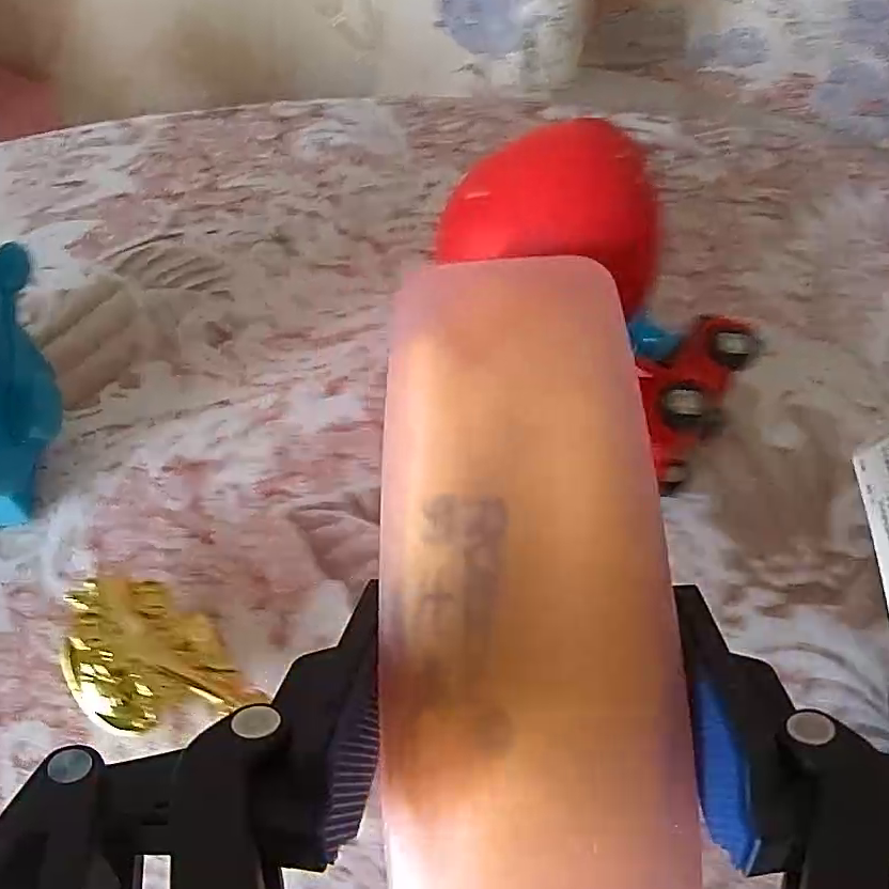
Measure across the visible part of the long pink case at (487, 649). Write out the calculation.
Actual size ≈ 4.6 cm
Edges: (380, 660), (676, 631)
Size in the image = √((676 − 380)² + (660 − 631)²) = 297 px
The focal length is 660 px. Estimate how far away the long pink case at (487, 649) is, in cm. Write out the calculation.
Distance from the camera = focal length × actual size / size in the image = 660 × 4.6 / 297 = 10.2 cm
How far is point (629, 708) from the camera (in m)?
0.091
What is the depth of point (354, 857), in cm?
12.8
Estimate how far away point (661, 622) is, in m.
0.100
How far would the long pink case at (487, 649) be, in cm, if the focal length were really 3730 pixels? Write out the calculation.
Distance from the camera = focal length × actual size / size in the image = 3730 × 4.6 / 297 = 57.8 cm
